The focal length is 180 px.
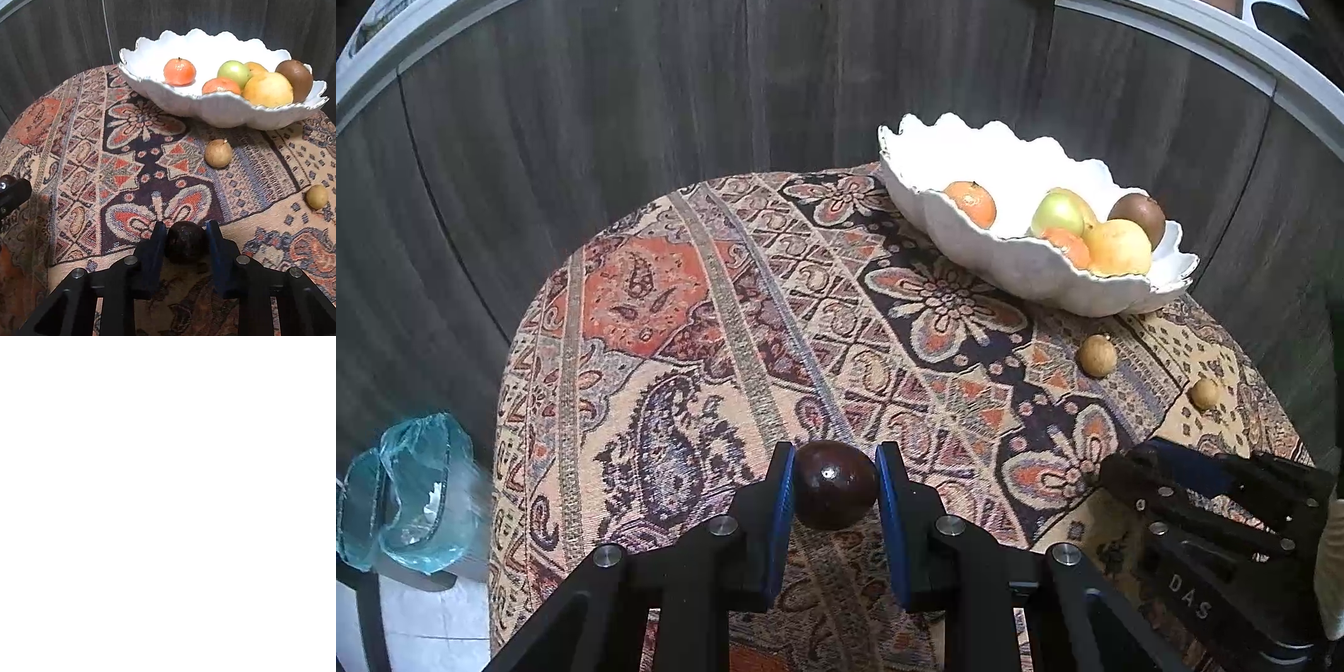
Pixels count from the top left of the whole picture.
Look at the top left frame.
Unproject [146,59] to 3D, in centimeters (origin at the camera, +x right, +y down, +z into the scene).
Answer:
(-3.6, -16.7, 24.0)

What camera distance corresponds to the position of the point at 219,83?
0.18 m

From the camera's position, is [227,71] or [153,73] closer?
[227,71]

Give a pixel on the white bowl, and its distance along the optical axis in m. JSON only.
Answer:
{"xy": [229, 115], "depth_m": 0.137}

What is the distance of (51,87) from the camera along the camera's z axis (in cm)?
39.8

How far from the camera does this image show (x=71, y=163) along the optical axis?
18.0 cm

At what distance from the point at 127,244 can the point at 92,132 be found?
0.15 meters

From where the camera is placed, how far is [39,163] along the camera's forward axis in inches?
7.26

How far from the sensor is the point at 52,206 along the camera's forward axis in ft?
0.49

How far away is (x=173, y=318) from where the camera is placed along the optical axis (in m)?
0.09

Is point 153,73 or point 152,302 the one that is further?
point 153,73

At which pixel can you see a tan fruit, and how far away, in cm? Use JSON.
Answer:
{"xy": [218, 154], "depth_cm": 14.9}

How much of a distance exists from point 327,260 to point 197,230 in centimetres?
12.5

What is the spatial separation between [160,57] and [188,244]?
0.28m

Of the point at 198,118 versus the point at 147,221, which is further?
the point at 198,118

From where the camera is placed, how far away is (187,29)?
0.37 metres

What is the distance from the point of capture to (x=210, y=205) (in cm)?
14.1

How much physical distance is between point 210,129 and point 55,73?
45.6 cm

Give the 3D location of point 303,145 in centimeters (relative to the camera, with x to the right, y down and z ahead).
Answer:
(16.3, -3.1, 17.3)
